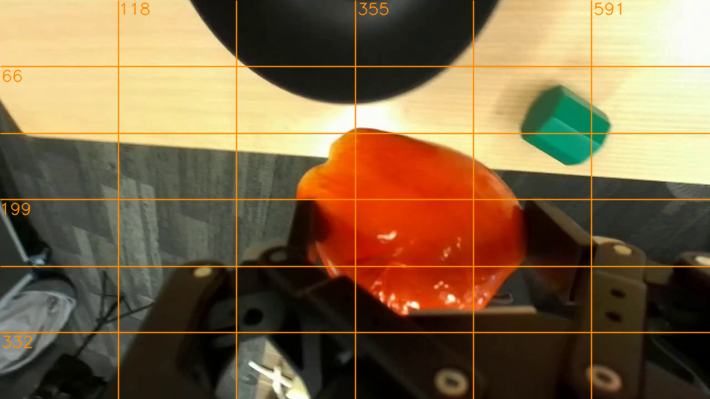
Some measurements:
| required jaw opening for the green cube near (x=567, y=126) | 5.4 centimeters |
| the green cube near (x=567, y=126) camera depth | 25.6 centimeters |
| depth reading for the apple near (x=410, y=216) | 13.6 centimeters |
